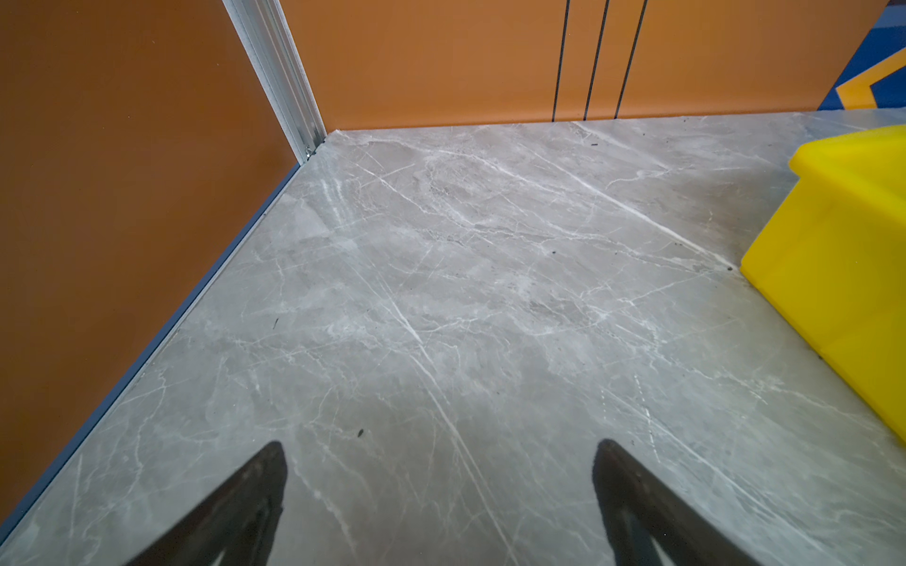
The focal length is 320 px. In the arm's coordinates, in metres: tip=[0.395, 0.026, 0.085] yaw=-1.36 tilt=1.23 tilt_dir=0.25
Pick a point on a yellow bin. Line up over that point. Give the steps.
Yellow bin: pixel (803, 268)
Where the gripper would land: (459, 512)
Offset right in the image ~ 0.189 m
Offset up in the image ~ 0.089 m
Image right, in the arm's axes = (cos(yaw), sin(yaw)) = (cos(-1.36), sin(-1.36)) = (0.209, -0.978)
Image up, in the arm's axes = (-sin(yaw), cos(yaw)) = (0.978, 0.209)
Move = offset right * image right + offset up * image up = 0.189 * (0.209, -0.978) + 0.089 * (0.978, 0.209) = (0.127, -0.166) m
Goal = tip + move = (0.395, 0.026) + (0.127, -0.166) = (0.522, -0.140) m
Distance to move = sqrt(0.127**2 + (-0.166)**2) = 0.209 m
Already lined up (within 0.02 m)? 0.209 >= 0.02, so no
